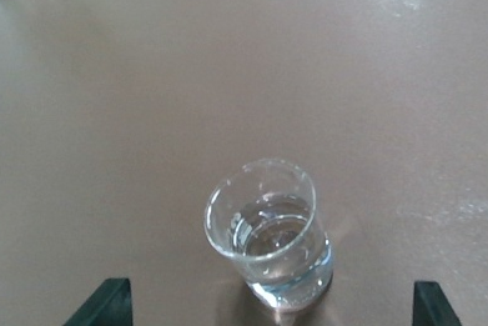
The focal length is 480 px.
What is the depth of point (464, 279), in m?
0.221
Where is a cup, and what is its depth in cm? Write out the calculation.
Position in the image: (270, 232)
Edge pixels: (230, 177), (327, 286)
Apparent span = √((327 − 230)² + (286 − 177)²) = 146 px
Real span ≈ 7.5 cm
Depth = focal length × real span ÷ apparent span = 480 × 7.5 ÷ 146 = 24.7 cm
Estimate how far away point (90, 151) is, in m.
0.326
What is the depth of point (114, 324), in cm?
13.6
